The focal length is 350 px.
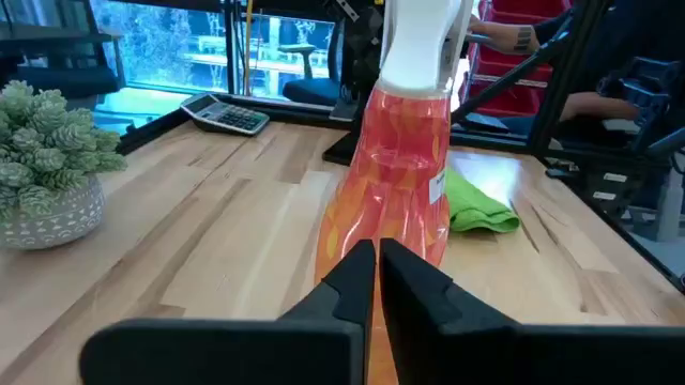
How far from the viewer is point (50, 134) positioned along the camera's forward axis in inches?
11.20

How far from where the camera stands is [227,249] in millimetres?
365

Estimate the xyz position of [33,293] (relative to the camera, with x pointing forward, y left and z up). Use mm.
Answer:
(287, 261, -81)

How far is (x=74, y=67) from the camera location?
2.069 meters

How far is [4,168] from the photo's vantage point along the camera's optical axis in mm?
260

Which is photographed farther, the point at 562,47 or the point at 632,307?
the point at 562,47

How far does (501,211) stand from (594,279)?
4.98 inches

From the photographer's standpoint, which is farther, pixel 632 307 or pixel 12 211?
pixel 632 307

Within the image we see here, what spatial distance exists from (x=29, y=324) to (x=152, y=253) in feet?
0.340

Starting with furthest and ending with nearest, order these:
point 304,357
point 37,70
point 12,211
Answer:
point 37,70, point 12,211, point 304,357

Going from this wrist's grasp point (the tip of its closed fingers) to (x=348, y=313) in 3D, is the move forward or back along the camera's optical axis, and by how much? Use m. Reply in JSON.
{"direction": "back", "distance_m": 0.049}

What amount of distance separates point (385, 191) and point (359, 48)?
432 millimetres

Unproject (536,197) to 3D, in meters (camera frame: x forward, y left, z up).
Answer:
(0.566, -0.314, -0.001)

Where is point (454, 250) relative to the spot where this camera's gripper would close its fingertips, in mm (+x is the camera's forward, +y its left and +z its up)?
(304, -119, -46)

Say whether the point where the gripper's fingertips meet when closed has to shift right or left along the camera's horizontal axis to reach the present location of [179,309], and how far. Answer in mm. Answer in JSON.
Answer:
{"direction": "left", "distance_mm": 151}

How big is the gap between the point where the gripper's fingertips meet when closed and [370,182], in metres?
0.049

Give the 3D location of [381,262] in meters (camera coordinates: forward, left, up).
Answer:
(0.094, -0.010, -0.018)

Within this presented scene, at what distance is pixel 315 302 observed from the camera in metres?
0.066

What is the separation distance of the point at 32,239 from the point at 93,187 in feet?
0.210

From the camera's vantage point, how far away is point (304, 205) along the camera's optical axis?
46.0 cm

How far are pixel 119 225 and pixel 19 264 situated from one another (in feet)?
0.284

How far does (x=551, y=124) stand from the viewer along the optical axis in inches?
28.12

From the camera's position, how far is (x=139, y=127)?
0.584 m

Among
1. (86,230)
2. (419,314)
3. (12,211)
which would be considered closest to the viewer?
(419,314)

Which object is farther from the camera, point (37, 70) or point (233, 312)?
point (37, 70)

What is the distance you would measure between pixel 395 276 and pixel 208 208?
1.282 ft

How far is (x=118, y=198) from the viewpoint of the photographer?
1.393 feet
